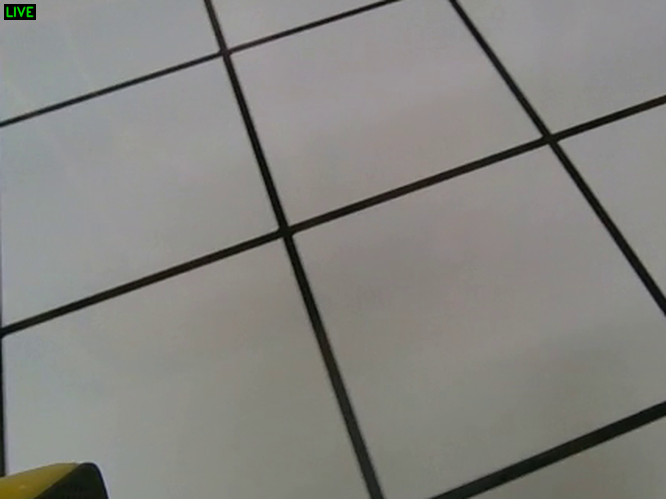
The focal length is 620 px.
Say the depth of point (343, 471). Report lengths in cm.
16.8 cm
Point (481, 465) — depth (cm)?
16.2 cm
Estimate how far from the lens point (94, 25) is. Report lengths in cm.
29.4 cm
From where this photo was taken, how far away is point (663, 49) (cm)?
23.3 cm
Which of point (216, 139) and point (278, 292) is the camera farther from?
point (216, 139)
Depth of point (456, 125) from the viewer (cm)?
22.8 cm
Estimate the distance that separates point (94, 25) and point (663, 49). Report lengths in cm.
24.8 cm
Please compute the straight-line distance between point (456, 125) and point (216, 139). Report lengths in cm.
9.2 cm
